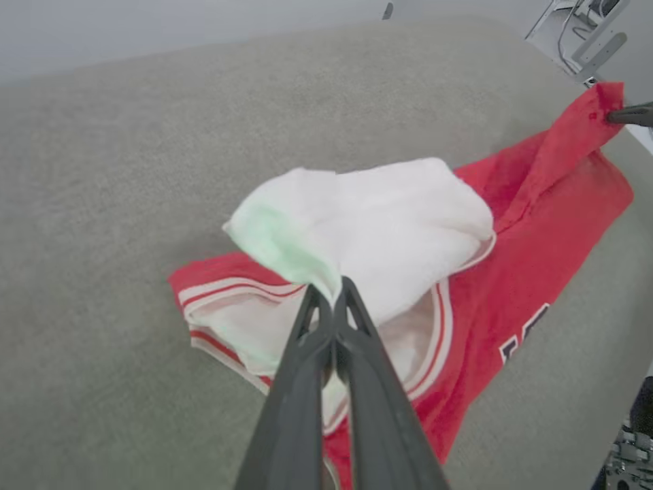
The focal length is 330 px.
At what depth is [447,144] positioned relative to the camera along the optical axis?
0.323 metres

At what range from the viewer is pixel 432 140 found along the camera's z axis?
32.0cm

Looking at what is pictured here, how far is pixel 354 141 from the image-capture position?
0.288 metres

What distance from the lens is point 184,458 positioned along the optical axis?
0.521ft

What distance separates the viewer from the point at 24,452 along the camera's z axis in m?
0.144

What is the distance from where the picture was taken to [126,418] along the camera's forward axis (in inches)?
6.27

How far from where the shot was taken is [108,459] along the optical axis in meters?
0.151

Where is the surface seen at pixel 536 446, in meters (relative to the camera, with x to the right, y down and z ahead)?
(0.136, 0.131, 0.213)

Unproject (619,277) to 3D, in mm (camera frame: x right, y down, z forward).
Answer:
(279, 31, 306)

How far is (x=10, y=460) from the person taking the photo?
0.141 meters

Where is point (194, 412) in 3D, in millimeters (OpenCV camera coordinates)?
(-65, 82, 167)

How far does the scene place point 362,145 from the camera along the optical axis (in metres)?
0.289
